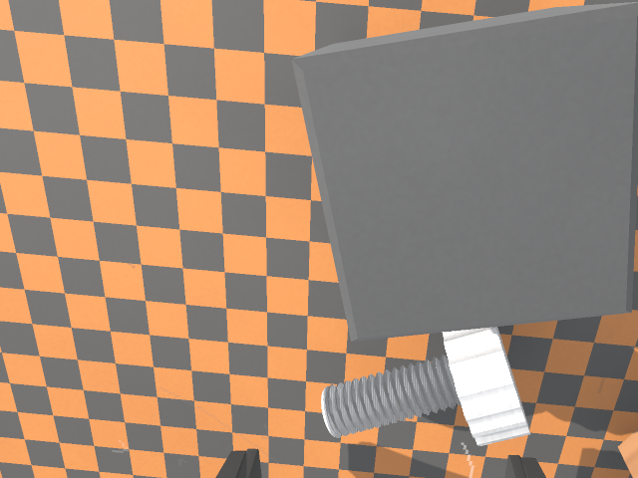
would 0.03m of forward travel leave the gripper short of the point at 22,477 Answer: No.
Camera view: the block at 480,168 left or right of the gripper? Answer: right
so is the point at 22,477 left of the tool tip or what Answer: Yes.
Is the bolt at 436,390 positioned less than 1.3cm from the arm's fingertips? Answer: No.
